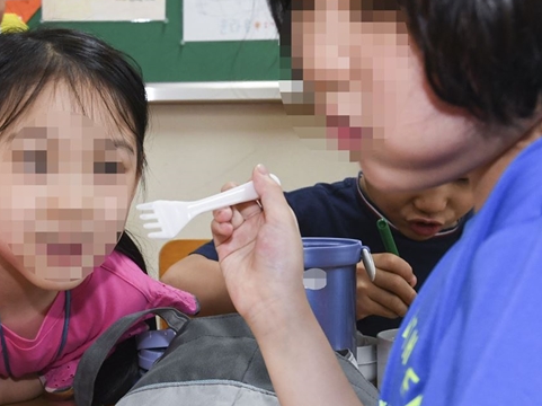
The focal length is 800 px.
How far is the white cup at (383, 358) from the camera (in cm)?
87.5
